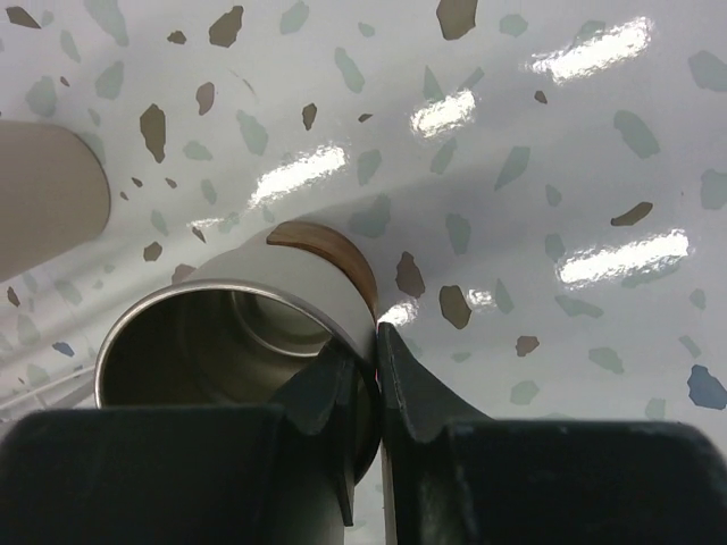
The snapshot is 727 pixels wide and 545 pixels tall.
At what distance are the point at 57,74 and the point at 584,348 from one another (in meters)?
0.27

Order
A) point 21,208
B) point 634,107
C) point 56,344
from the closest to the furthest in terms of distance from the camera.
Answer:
point 634,107 → point 21,208 → point 56,344

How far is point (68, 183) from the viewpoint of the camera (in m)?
0.20

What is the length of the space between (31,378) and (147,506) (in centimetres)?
33.6

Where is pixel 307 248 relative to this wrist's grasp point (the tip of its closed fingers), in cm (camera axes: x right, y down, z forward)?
(-2.3, -2.9, 1.5)

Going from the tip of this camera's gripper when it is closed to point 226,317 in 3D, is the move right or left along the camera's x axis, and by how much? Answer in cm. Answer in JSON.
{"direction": "left", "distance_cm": 5.9}

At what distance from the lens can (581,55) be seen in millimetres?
148

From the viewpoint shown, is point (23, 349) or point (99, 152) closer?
point (99, 152)

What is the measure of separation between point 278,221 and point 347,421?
135mm

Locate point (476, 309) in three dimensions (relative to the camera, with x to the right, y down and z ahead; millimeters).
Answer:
(44, 13, 190)

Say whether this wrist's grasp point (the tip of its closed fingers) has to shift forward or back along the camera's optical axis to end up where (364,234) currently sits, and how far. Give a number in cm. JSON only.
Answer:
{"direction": "forward", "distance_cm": 4.2}

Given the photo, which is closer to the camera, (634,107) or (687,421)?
(634,107)

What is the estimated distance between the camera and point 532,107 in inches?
6.21

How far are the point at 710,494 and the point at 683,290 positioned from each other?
163 mm

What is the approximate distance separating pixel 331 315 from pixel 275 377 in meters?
0.08

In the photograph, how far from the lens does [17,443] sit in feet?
0.11

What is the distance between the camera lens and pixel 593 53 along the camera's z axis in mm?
147

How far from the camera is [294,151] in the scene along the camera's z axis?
18.7 cm

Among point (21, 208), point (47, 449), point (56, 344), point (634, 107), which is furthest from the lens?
point (56, 344)

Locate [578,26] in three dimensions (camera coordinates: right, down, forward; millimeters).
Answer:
(68, -84, 146)

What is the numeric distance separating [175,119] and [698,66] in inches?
7.87

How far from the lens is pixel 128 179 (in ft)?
0.71

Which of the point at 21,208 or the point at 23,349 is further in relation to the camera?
the point at 23,349

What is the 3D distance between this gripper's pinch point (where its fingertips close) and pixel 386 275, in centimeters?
5.0

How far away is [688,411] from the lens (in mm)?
180

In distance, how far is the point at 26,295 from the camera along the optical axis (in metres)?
0.26

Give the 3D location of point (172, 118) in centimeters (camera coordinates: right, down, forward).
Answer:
(-8.9, -7.2, 19.8)
